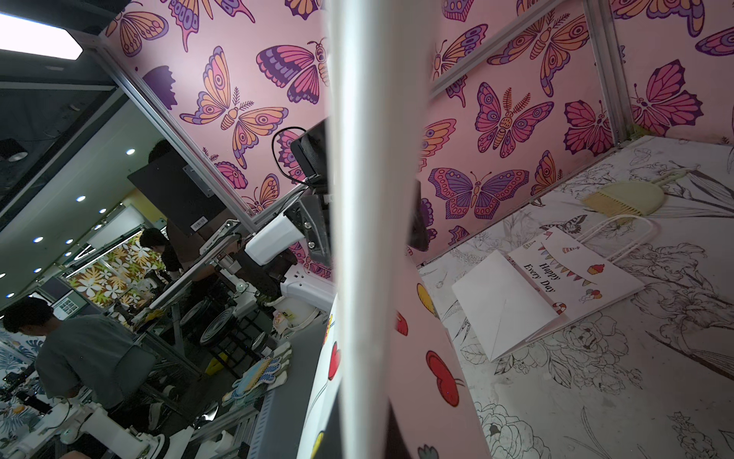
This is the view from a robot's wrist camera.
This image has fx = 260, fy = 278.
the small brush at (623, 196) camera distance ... 55.3 cm
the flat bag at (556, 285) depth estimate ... 49.6 cm
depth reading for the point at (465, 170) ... 75.5 cm
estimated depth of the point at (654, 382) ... 33.4 cm
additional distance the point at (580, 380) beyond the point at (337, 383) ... 29.9 cm
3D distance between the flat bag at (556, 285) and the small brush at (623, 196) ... 25.6 cm
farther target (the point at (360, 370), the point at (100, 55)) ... the point at (100, 55)
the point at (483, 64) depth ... 65.1 cm
